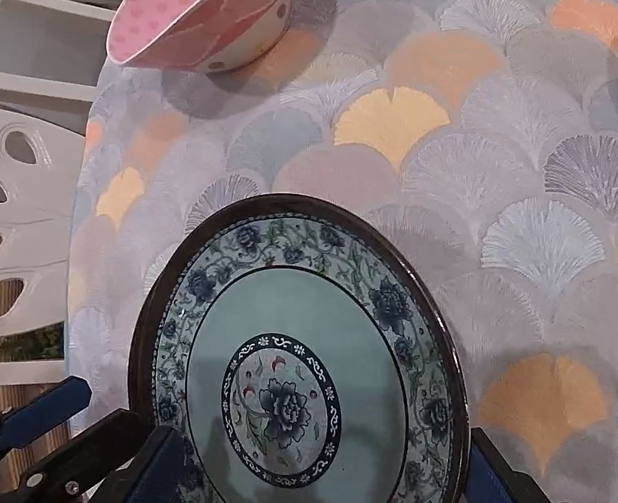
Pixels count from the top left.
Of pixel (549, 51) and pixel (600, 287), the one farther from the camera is pixel (549, 51).
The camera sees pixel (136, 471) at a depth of 8 centimetres.
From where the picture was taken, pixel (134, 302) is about 23 centimetres away.
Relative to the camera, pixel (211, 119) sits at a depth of 23 centimetres.
